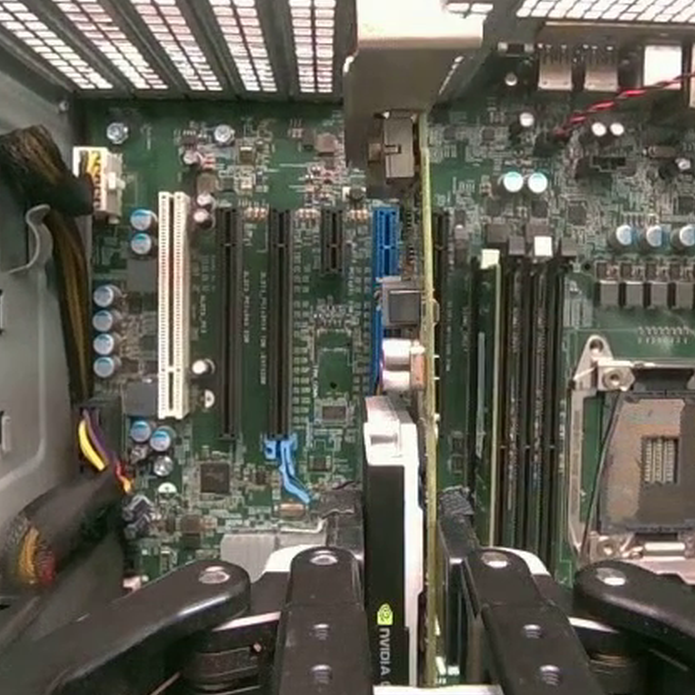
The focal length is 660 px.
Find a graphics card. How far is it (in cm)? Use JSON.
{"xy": [391, 505], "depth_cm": 12.9}
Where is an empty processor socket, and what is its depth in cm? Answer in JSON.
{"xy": [657, 463], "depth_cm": 27.1}
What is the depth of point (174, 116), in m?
0.26
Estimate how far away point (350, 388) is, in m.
0.27
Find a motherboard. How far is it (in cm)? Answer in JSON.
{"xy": [274, 156], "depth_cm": 26.0}
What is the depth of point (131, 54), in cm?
20.7
